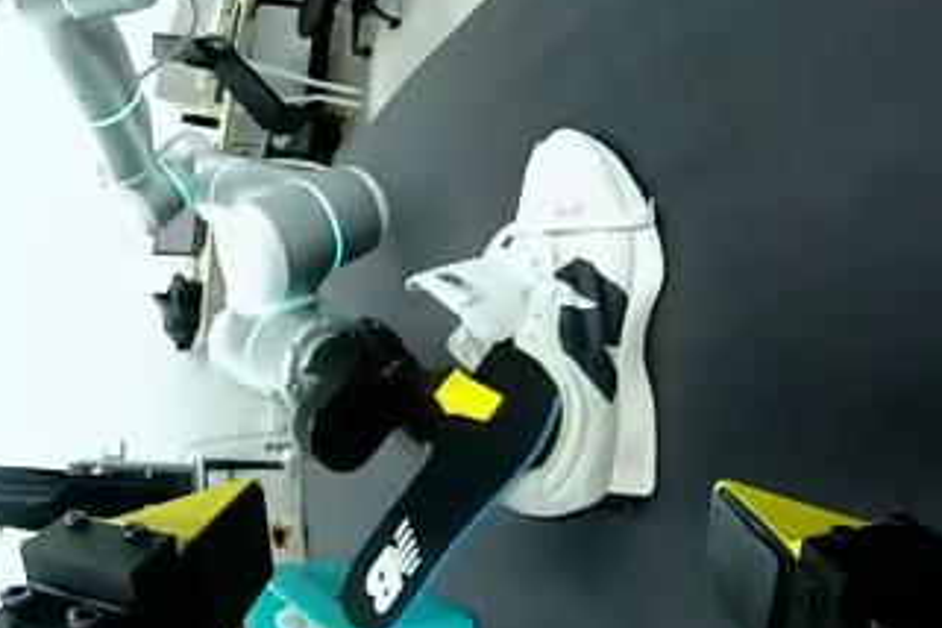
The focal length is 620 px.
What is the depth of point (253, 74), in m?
2.421
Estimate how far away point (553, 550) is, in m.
0.490
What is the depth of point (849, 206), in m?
0.316
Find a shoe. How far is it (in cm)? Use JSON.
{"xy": [564, 286], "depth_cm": 41.7}
